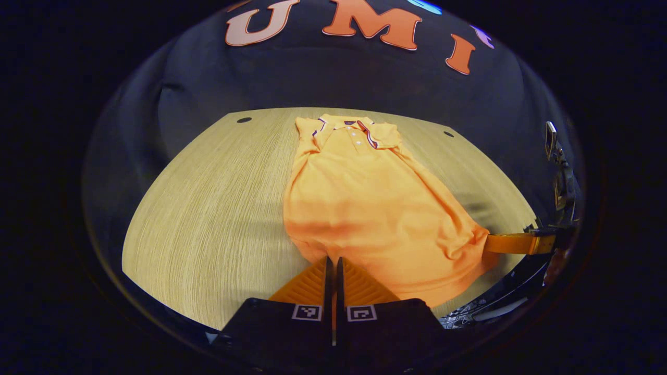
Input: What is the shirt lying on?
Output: The shirt is lying on a table with a wood-grain top.
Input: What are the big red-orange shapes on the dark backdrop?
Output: They are large letters, including U, M and I.
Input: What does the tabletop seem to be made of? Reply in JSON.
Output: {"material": "wood"}
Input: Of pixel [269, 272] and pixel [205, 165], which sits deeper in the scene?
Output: Pixel [205, 165]
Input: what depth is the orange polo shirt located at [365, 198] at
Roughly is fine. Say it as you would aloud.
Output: Twenty-six centimetres
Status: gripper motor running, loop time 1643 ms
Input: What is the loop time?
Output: 1643 ms
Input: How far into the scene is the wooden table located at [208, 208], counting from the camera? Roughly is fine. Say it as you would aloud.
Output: Twenty-one centimetres
